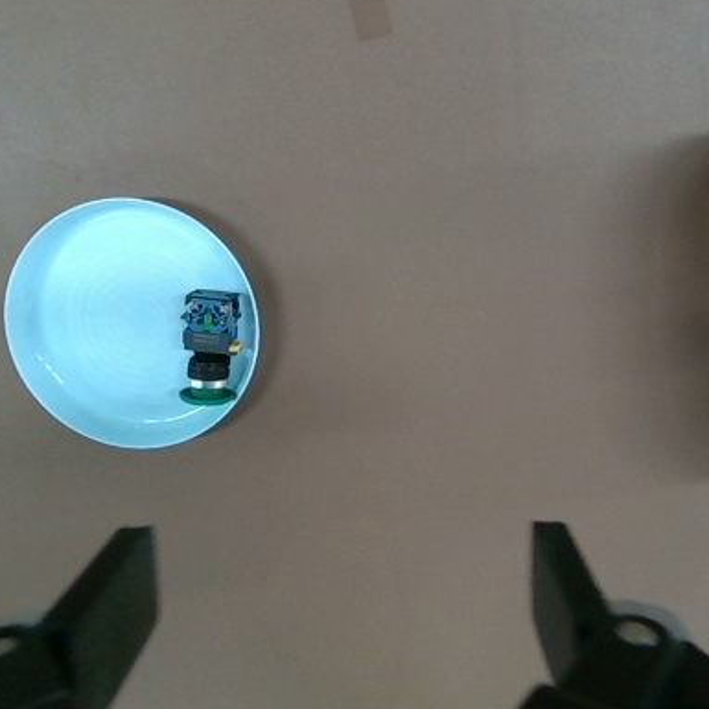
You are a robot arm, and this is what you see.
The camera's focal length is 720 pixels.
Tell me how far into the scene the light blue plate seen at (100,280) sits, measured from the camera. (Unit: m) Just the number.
0.523
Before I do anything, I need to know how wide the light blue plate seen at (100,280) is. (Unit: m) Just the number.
0.185
